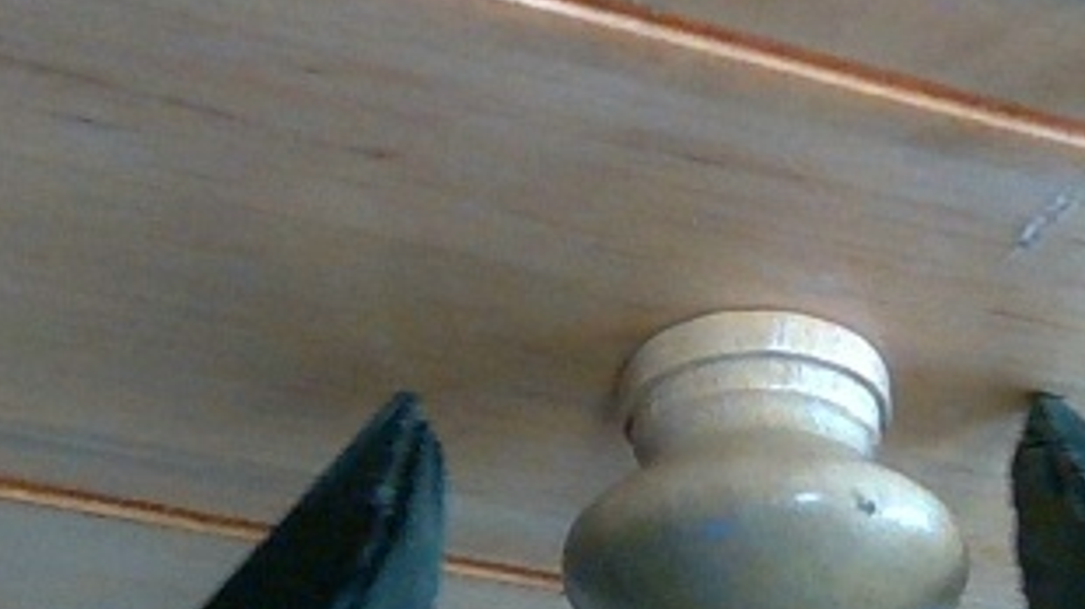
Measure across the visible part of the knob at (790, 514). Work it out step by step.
Actual span ≈ 2.2 cm
Edge pixels: (640, 465), (966, 573)
Apparent span = √((966 - 640)² + (573 - 465)²) = 343 px
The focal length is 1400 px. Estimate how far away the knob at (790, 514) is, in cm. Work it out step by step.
Distance = focal length × actual span / apparent span = 1400 × 2.2 / 343 = 9.0 cm
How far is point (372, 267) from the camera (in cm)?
8.9
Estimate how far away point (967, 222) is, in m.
0.08
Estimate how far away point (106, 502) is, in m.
0.12
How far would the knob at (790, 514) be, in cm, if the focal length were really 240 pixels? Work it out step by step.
Distance = focal length × actual span / apparent span = 240 × 2.2 / 343 = 1.5 cm
